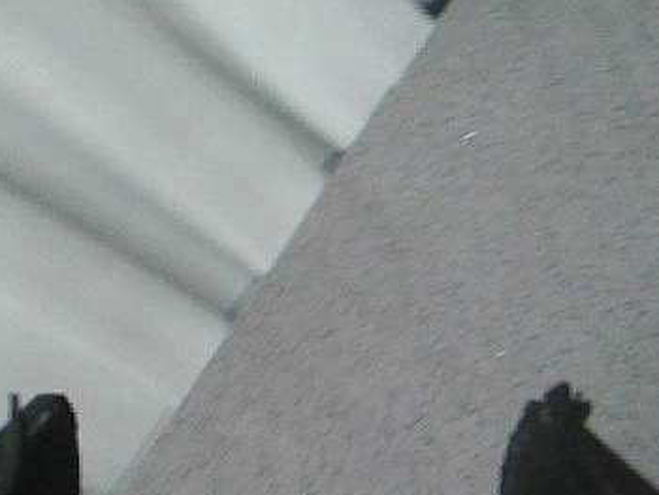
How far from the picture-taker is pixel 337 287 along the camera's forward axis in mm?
627

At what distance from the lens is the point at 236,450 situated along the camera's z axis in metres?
0.602

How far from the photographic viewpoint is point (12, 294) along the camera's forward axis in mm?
518

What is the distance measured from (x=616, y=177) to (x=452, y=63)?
0.172m

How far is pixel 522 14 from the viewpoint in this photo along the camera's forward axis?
2.188 feet

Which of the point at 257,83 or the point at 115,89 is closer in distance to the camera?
the point at 115,89

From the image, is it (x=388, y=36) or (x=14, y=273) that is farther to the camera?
(x=388, y=36)

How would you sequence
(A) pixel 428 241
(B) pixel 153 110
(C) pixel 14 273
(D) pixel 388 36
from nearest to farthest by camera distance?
(C) pixel 14 273, (B) pixel 153 110, (A) pixel 428 241, (D) pixel 388 36

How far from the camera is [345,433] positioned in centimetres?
56.6

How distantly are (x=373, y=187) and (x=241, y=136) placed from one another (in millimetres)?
102

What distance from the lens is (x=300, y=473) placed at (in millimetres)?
567

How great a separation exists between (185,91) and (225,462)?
0.782 feet

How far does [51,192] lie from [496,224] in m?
0.275

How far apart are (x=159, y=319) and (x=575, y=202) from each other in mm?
275

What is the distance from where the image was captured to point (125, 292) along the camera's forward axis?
0.588 metres

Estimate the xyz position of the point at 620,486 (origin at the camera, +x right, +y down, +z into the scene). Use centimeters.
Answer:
(2.8, 2.3, 9.3)

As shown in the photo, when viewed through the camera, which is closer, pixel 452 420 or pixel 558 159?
pixel 452 420

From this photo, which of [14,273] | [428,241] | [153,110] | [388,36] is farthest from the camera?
[388,36]

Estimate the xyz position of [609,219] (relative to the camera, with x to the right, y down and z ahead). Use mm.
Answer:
(162, -17, 548)

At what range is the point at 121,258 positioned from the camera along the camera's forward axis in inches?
23.22

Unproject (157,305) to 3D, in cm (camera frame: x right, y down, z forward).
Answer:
(-11.4, 3.8, 61.2)

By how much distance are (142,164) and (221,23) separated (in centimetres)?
10.9

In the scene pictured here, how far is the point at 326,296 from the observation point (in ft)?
2.063
